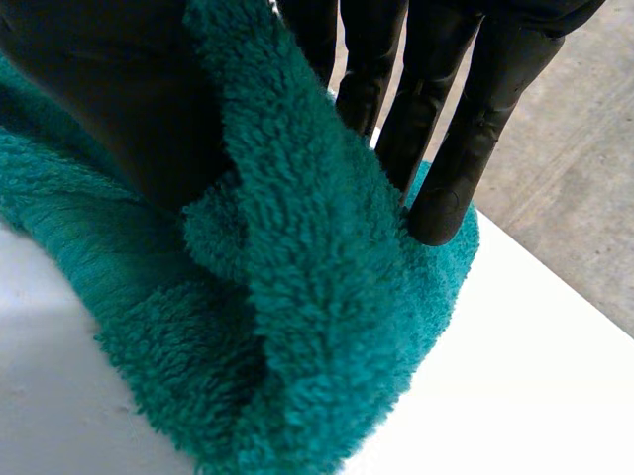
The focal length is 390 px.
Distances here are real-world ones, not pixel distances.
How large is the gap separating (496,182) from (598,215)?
136 mm

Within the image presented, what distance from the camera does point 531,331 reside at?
26.2 cm

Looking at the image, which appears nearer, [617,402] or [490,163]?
[617,402]

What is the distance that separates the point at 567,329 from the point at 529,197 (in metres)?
0.287

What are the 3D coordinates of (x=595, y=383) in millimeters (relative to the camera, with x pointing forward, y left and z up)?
(251, -183, -97)

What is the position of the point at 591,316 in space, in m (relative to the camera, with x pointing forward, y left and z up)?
(0.437, -0.315, -0.093)

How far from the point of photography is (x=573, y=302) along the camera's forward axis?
435mm

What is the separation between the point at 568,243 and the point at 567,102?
7.63 inches

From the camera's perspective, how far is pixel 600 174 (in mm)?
504

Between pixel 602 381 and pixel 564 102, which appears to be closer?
pixel 602 381

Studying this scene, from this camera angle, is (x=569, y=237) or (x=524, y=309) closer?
(x=524, y=309)

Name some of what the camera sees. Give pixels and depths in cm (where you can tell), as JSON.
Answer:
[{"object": "table", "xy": [535, 380], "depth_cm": 20.3}, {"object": "towel", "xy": [297, 335]}]

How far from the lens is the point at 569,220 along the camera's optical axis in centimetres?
52.5

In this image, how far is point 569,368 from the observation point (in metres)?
0.245

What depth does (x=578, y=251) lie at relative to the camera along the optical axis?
1.701 feet

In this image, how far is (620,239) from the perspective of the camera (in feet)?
1.611

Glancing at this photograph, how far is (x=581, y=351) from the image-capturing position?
0.954 feet

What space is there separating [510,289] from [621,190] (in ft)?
1.010
